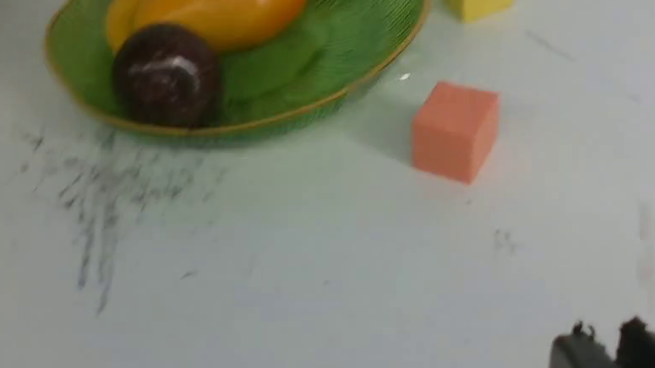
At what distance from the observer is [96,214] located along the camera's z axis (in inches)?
17.16

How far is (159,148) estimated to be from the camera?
0.47m

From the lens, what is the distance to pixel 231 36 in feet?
1.57

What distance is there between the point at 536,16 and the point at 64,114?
0.31 metres

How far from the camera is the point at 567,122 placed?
433 millimetres

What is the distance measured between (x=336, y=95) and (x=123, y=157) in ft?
0.46

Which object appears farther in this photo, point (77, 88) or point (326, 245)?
point (77, 88)

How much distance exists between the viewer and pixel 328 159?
44.1 centimetres

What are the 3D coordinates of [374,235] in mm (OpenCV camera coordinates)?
(25, 27, 398)

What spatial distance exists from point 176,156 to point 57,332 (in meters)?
0.13

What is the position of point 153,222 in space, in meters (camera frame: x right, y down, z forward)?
(-0.098, 0.022, 0.427)

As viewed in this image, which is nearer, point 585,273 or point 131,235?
point 585,273

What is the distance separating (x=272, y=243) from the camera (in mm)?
404

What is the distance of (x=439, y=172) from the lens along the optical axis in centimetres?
41.6

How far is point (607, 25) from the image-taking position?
0.48 meters

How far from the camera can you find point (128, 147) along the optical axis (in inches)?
18.51

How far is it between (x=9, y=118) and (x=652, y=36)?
1.343 feet

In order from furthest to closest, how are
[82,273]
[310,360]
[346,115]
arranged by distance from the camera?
[346,115] → [82,273] → [310,360]

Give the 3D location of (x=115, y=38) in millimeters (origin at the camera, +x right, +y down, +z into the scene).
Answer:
(-133, -92, 481)

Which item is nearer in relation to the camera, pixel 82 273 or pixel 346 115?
pixel 82 273

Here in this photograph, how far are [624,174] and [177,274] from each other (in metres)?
0.24

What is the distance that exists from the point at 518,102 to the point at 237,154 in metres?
0.17

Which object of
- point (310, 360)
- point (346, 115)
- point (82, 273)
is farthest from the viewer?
point (346, 115)
